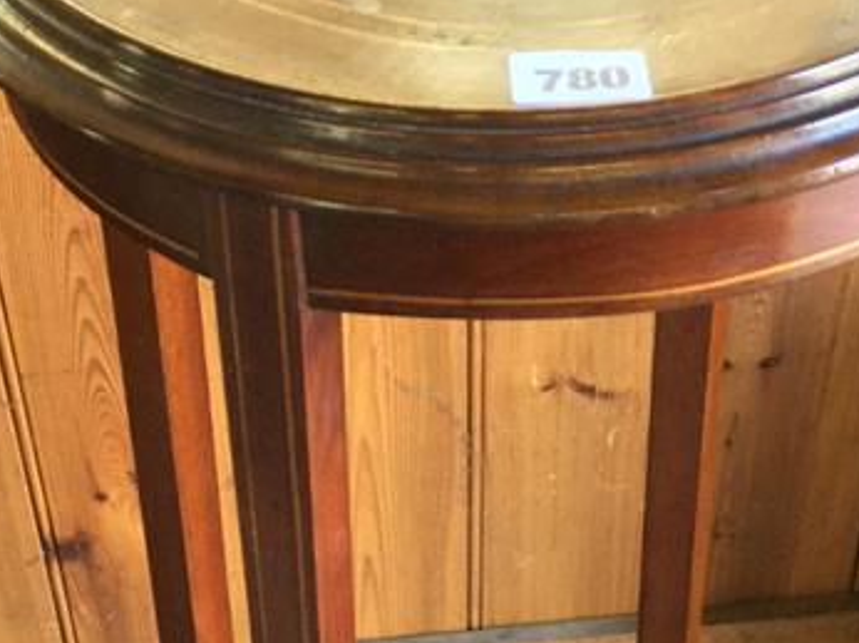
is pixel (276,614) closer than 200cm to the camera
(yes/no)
Yes

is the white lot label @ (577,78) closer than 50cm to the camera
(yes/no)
No

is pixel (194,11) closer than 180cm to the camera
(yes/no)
Yes

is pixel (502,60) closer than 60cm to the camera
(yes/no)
No

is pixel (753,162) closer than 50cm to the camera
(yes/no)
No

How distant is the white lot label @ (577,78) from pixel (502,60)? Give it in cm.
I get 2.7cm.

